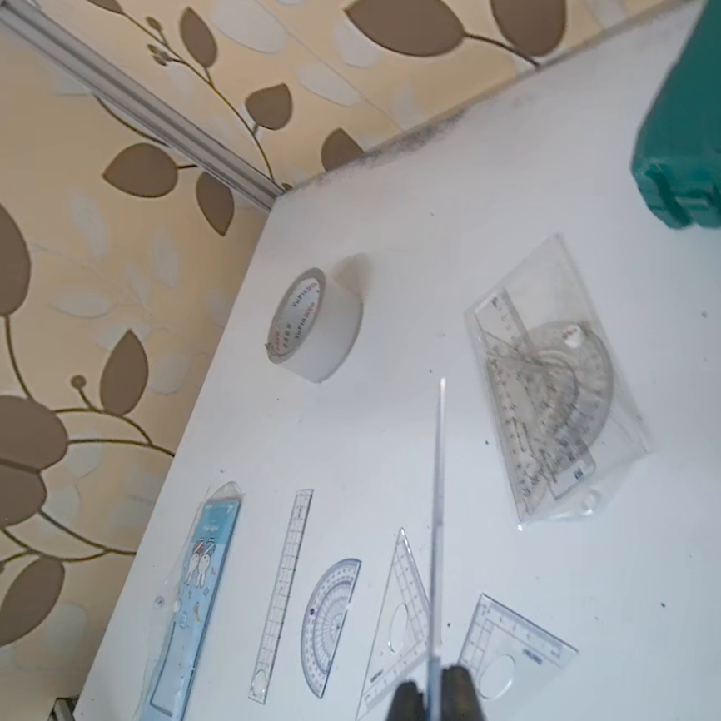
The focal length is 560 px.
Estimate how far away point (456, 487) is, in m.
0.36
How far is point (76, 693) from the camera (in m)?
0.77
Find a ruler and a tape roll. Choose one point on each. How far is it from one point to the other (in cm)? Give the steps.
Ruler: pixel (305, 494), depth: about 49.2 cm
Tape roll: pixel (321, 310), depth: about 51.1 cm
Gap across the image: about 15.4 cm
Depth gap = 51.1 - 49.2 = 1.9 cm
Straight-line distance = sqrt(gap across the image^2 + depth gap^2) = sqrt(15.4^2 + 1.9^2) = 15.5 cm
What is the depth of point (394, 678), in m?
0.34
